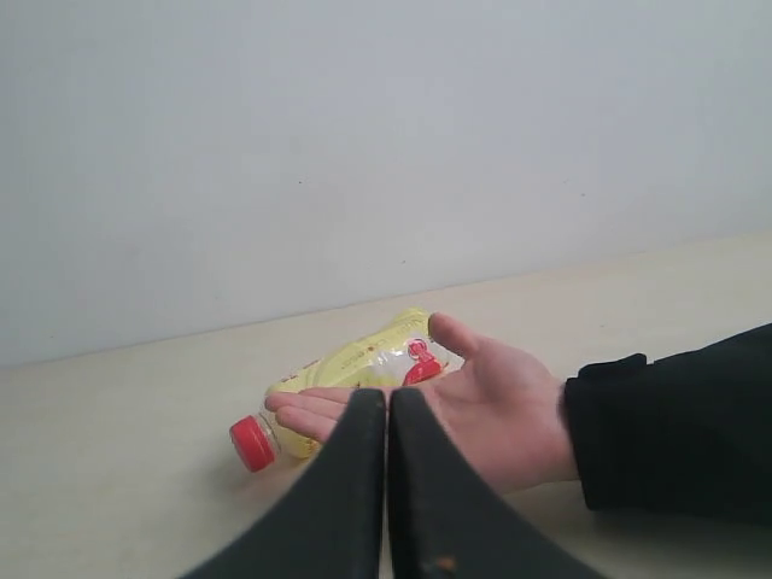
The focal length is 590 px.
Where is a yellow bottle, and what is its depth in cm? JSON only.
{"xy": [398, 356], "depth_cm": 47.9}
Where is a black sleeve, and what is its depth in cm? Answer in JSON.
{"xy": [671, 433], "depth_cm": 25.6}
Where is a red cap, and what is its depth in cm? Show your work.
Position in the image: (250, 440)
Edges: (238, 421), (265, 466)
Span in pixels = sqrt((265 - 238)**2 + (466 - 421)**2) = 52 px
Physical span ~ 3.9 cm
Depth = focal length * physical span / span in pixels = 590 * 3.9 / 52 = 44.2 cm
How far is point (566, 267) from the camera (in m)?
0.66
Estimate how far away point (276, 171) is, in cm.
65.2
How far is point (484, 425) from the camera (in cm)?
29.6
